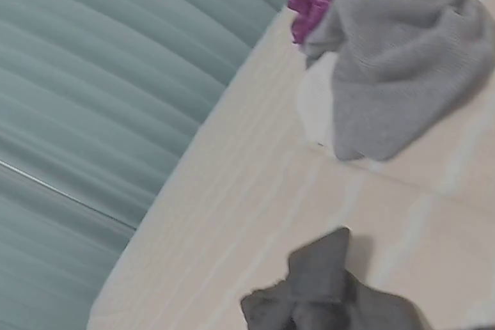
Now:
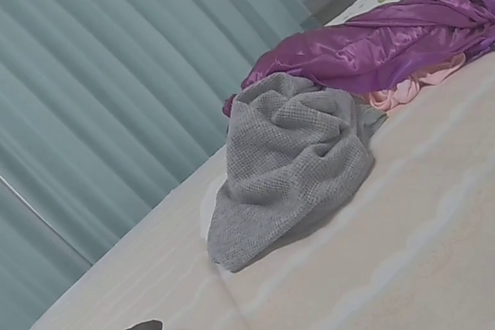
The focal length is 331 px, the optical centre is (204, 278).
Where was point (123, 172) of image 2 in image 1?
[140, 127]
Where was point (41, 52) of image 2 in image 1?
[17, 31]
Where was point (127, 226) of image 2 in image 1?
[160, 178]
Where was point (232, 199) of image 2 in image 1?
[363, 82]
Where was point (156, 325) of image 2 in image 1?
[342, 234]
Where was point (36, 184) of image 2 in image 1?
[54, 165]
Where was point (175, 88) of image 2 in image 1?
[169, 26]
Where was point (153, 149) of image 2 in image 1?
[165, 95]
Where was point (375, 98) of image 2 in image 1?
out of view
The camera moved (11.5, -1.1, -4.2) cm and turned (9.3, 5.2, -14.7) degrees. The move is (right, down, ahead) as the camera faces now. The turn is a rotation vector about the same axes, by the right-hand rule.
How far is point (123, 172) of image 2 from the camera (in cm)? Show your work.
In image 1: (140, 127)
Lens distortion: too large to triangulate
Depth by eye ≈ 145.3 cm
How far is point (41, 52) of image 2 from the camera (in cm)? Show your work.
In image 1: (17, 31)
Lens distortion: too large to triangulate
Depth by eye ≈ 119.4 cm
